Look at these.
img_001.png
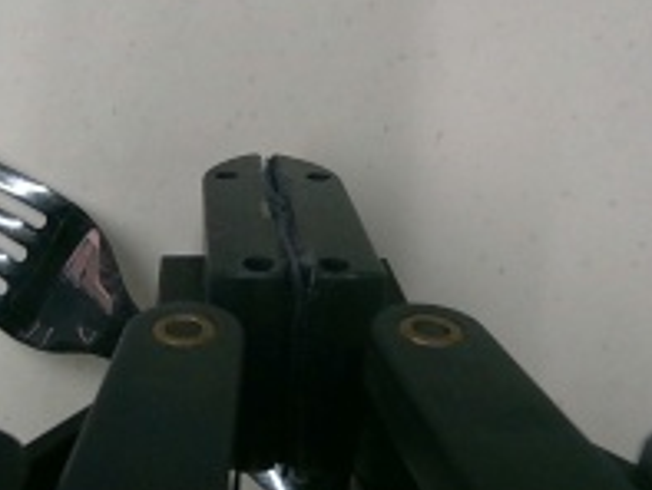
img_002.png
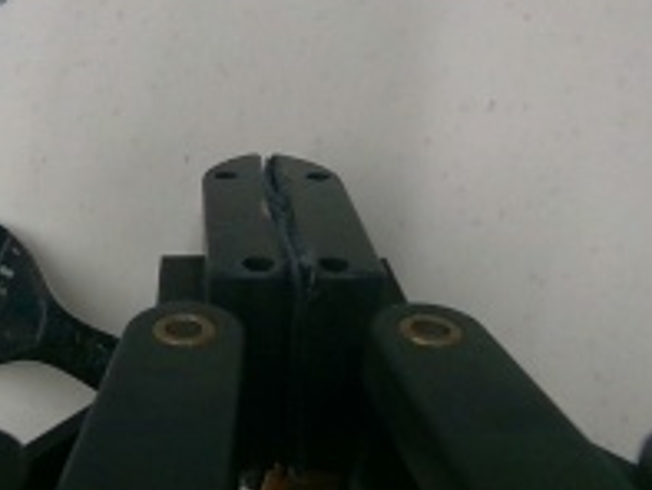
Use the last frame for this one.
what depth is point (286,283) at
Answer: 8.2 cm
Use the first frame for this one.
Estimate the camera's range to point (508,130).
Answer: 11.0 cm
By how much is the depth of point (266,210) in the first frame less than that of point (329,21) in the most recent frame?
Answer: 2.4 cm
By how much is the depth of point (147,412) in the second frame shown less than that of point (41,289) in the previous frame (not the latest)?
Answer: 5.3 cm
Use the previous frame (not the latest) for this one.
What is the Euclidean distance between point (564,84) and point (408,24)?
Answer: 2.5 cm
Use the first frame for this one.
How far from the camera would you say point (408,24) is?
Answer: 11.5 cm
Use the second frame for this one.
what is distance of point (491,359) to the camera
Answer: 7.6 cm
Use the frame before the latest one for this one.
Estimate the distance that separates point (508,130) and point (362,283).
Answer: 4.1 cm
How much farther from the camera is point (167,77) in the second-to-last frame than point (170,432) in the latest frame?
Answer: 5.8 cm
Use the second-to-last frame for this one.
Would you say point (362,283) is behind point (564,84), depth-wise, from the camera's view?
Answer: no
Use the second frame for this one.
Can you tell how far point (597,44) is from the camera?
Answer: 11.2 cm
